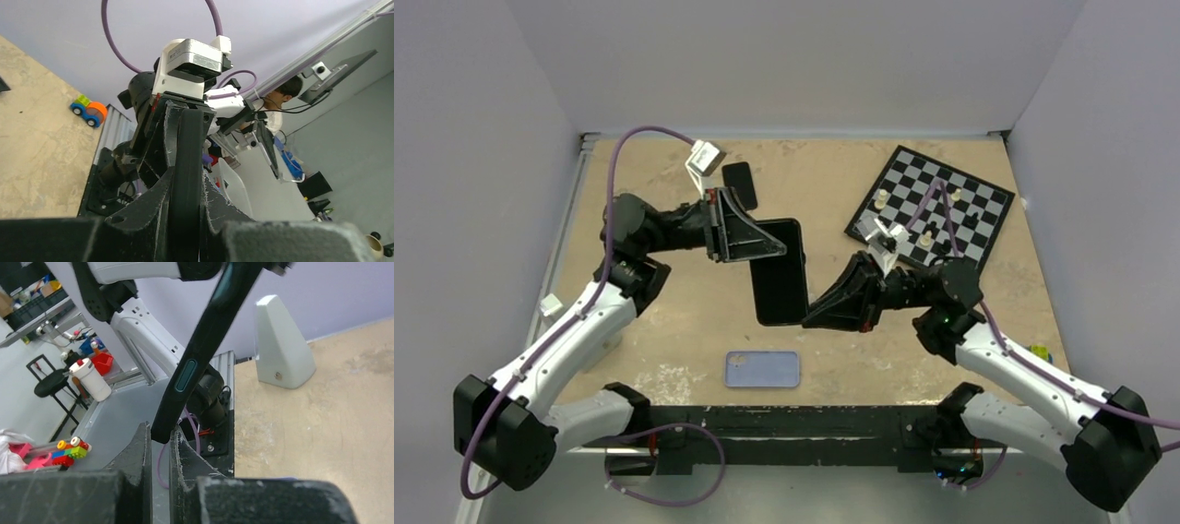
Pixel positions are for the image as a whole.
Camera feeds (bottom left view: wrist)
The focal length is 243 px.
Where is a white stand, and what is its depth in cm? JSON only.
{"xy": [280, 345], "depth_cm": 49.9}
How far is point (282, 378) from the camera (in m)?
0.546
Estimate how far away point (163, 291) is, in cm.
69.3
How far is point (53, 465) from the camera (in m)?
0.752
